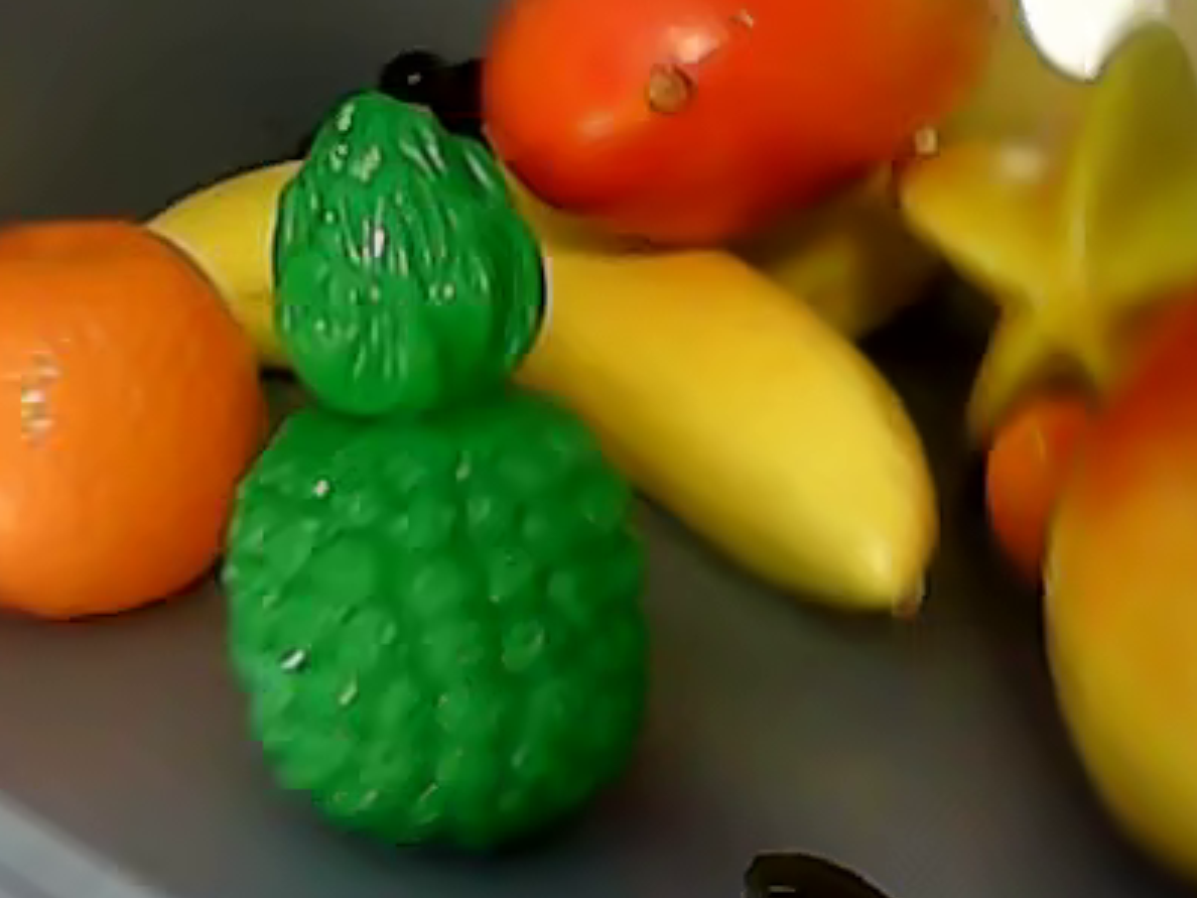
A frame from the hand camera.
Should a person facing the camera turn left to look at the star fruit at <1095, 201>?
A: no
B: yes
Answer: B
If this photo were turned upside down, which would then appear lower in it: the red-orange mango or the banana?
A: the banana
B: the red-orange mango
Answer: B
From the camera's view, does putting your hand on the right side of the green pineapple and pushing move the green pineapple toward the red-orange mango?
A: yes
B: no
Answer: B
Assuming they are the same real size, which would fill less of this camera's frame, the red-orange mango or the green pineapple?
A: the red-orange mango
B: the green pineapple
Answer: A
Seen by the camera, which item is not farther right, the red-orange mango or the green pineapple?
A: the green pineapple
B: the red-orange mango
Answer: A
Would moving the banana a bit to the right, as the camera sees it, bring it sideways closer to the star fruit at <1095, 201>?
A: yes
B: no
Answer: A
